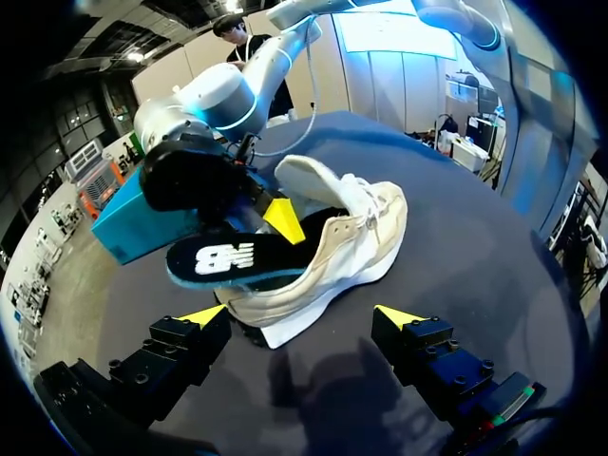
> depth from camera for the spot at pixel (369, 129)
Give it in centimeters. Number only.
62.7
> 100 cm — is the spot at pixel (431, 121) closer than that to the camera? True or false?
False
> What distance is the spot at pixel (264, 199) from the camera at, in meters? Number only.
0.167
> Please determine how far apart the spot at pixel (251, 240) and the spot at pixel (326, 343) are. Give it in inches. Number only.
5.6
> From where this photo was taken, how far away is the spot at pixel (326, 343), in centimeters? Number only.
19.9
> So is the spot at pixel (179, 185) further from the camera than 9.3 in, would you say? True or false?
False
